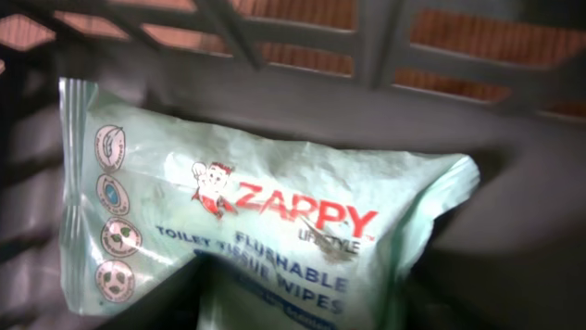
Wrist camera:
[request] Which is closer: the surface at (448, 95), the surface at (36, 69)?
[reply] surface at (448, 95)
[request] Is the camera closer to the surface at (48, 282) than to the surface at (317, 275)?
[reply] no
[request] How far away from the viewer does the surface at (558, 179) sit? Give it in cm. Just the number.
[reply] 8.8
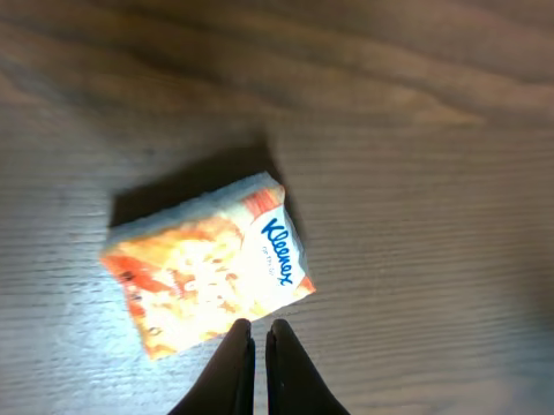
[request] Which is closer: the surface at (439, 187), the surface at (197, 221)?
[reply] surface at (197, 221)
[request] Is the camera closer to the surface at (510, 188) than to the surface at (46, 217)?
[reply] no
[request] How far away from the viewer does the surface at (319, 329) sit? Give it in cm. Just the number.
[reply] 19.8
